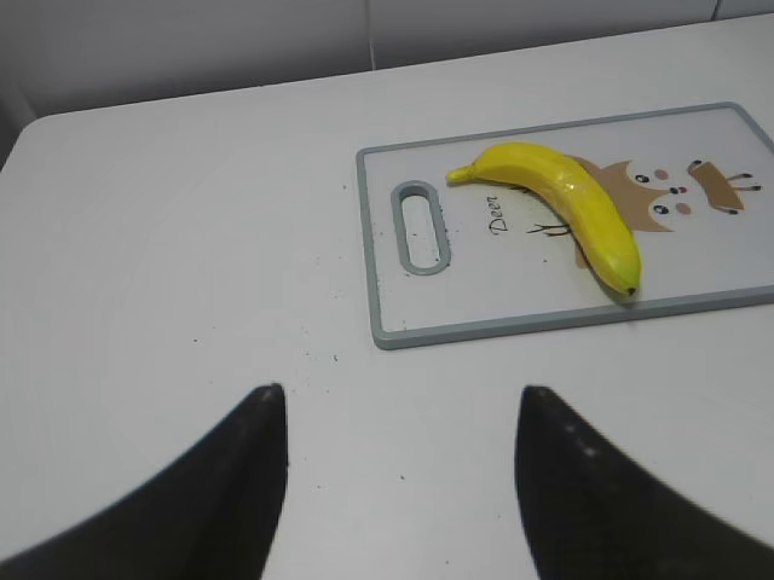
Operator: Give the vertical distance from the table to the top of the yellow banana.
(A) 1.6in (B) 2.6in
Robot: A
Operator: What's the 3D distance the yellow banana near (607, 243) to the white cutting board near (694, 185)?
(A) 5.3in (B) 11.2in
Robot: A
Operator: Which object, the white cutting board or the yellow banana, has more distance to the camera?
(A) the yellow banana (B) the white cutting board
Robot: B
